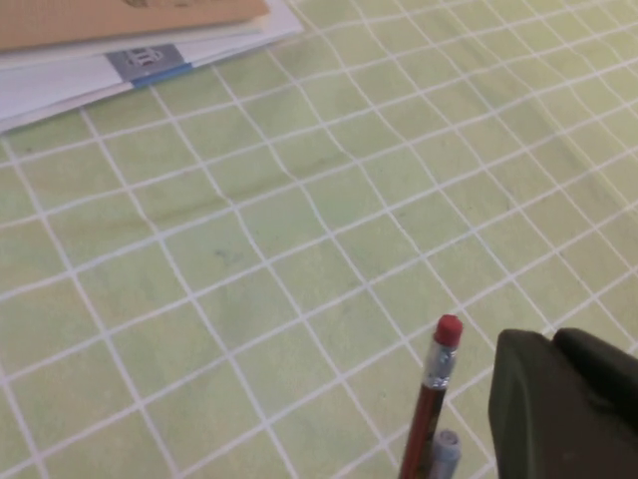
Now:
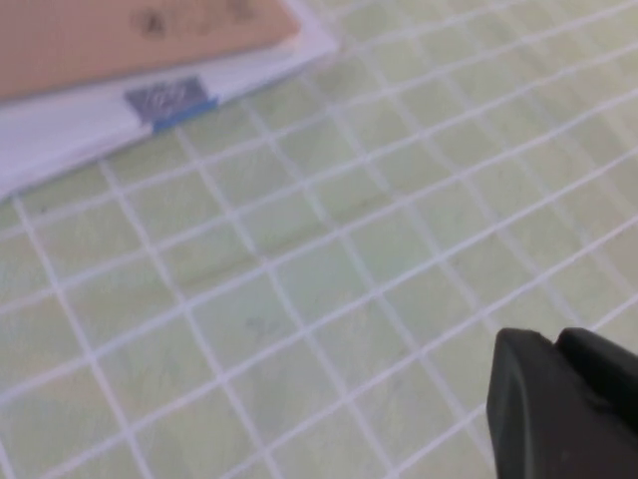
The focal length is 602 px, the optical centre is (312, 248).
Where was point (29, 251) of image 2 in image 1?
[16, 183]
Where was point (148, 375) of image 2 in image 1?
[124, 291]
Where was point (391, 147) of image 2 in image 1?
[347, 116]
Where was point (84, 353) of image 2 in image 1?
[65, 270]
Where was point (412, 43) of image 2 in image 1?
[368, 31]
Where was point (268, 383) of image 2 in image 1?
[232, 303]
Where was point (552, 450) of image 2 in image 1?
on the gripper
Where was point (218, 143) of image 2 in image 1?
[191, 103]
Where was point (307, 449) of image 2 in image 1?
[266, 357]
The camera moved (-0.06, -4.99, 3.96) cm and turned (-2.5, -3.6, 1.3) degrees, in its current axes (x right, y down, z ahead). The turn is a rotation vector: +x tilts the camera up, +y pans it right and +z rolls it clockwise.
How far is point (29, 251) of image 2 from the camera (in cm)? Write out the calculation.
Match in image 1: (16, 183)
Lens distortion: small
Corrected for the turn = (16, 183) rotated by (2.5, 3.6, -1.3) degrees = (59, 165)
Disparity in y = 165 - 251 = -86 px
Pixels from centre = 165 - 248 = -83 px
Depth = (focal length · move down - pixels from centre · move ahead) / disparity = (602 · (-4.99) - (-83) · 3.96) / (-86) = (-3003.98 - (-328.68)) / (-86) = -2675.3 / (-86) = 31.1 cm
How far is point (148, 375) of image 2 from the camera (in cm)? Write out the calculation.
Match in image 1: (124, 291)
Lens distortion: small
Corrected for the turn = (124, 291) rotated by (2.5, 3.6, -1.3) degrees = (166, 268)
Disparity in y = 268 - 375 = -107 px
Pixels from centre = 268 - 248 = 20 px
Depth = (focal length · move down - pixels from centre · move ahead) / disparity = (602 · (-4.99) - 20 · 3.96) / (-107) = (-3003.98 - 79.2) / (-107) = -3083.18 / (-107) = 28.8 cm
